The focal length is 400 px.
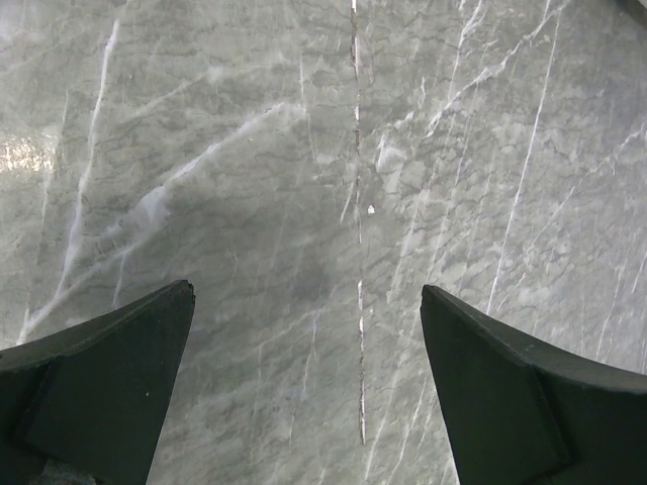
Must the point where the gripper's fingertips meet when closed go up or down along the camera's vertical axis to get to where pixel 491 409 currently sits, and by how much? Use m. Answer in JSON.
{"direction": "down", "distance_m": 0.019}

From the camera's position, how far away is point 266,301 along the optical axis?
0.204m

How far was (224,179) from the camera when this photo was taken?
0.187 metres

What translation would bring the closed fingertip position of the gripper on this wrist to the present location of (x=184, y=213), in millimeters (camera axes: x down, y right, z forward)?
(-32, -56, 29)

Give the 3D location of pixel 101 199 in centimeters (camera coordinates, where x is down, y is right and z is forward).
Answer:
(-1.9, -9.0, 16.0)

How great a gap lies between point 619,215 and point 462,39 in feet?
0.978

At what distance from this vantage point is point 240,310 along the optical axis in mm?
197

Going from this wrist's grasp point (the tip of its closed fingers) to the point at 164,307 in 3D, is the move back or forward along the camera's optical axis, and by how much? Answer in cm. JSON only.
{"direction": "back", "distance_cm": 2.7}

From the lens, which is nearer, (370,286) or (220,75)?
(220,75)

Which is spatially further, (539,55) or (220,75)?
(539,55)

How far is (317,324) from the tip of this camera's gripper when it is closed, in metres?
0.078

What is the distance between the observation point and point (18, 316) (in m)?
0.148

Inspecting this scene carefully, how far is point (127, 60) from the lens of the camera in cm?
16.0

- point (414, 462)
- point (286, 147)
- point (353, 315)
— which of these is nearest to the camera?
point (286, 147)

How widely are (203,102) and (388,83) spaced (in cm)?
11.4

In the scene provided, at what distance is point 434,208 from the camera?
265 millimetres

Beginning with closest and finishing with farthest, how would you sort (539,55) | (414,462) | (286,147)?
(286,147)
(414,462)
(539,55)

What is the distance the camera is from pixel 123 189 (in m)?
0.164

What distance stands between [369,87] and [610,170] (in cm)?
32.3

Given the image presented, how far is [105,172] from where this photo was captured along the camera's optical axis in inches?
6.28

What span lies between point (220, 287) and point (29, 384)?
4.85 inches

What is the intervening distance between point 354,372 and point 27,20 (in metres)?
0.225

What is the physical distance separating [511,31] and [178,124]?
261 mm

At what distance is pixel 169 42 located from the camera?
16.8 centimetres

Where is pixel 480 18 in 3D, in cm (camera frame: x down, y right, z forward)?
(-15.9, 11.1, 27.4)

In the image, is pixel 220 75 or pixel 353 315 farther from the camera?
pixel 353 315

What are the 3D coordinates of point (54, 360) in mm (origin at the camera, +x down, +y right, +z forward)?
(22, -51, 74)
